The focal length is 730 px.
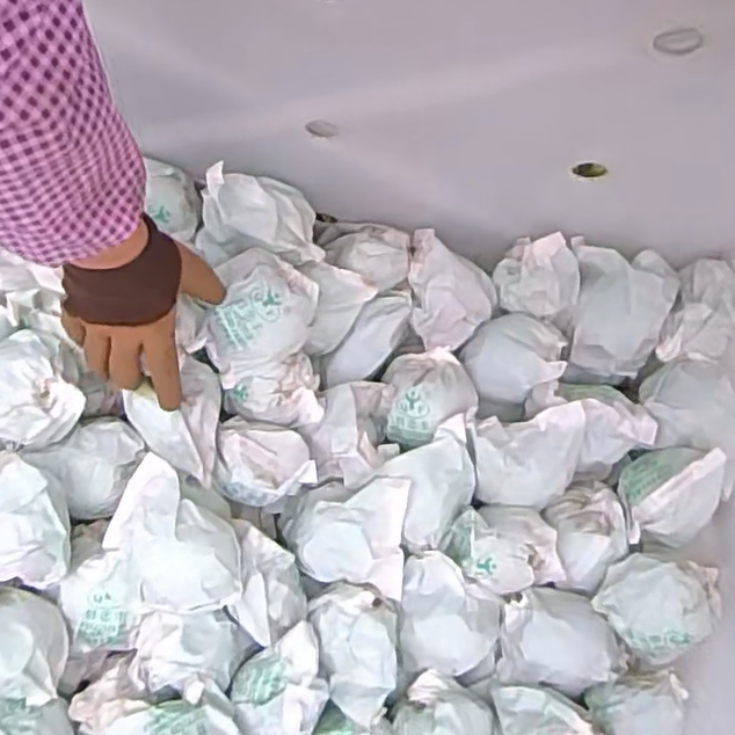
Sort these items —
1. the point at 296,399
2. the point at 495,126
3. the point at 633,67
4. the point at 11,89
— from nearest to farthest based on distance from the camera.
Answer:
the point at 11,89, the point at 633,67, the point at 495,126, the point at 296,399

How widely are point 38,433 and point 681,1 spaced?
577 millimetres

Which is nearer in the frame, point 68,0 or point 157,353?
point 68,0

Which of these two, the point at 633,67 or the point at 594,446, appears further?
the point at 594,446

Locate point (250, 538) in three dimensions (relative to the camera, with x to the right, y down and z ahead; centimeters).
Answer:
(-10.4, 15.3, 65.8)

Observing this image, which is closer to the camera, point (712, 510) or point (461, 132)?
point (461, 132)

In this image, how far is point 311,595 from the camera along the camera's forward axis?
28.32 inches

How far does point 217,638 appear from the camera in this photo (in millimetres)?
650

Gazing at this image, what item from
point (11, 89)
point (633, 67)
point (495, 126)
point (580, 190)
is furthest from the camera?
point (580, 190)

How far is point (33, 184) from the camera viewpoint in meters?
0.359

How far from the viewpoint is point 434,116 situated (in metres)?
0.586

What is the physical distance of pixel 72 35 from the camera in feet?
1.087

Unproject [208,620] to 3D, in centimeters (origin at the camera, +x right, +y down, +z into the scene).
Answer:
(-14.2, 22.6, 65.5)

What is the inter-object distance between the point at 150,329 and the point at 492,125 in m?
0.317

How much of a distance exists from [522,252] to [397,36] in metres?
0.306

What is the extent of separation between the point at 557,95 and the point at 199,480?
447 millimetres

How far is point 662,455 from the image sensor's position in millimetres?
713

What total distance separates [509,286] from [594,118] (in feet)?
0.709

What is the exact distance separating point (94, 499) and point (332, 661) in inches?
10.23

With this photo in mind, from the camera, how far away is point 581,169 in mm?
618

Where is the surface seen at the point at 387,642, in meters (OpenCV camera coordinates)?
(0.018, 0.244, 0.651)

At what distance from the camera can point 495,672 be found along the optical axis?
27.68 inches

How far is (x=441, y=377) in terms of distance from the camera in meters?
0.719
